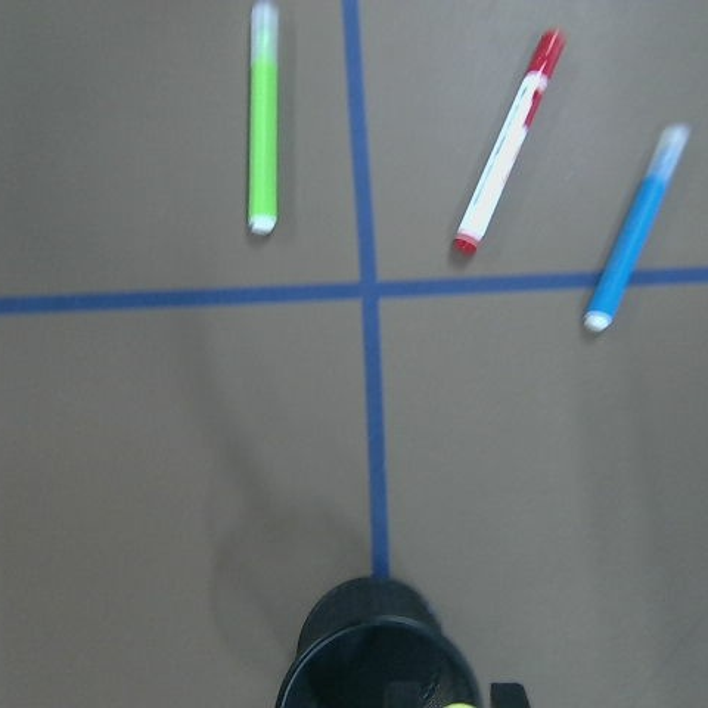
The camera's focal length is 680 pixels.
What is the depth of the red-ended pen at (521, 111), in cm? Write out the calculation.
Physical size: about 15.9 cm
Edge pixels: (462, 252), (557, 29)
Size in the image = sqrt((557 - 462)^2 + (252 - 29)^2) = 242 px
Depth = focal length * physical size / size in the image = 680 * 15.9 / 242 = 44.7 cm
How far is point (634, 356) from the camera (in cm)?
42.6
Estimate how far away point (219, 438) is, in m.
0.40
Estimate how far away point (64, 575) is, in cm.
37.9
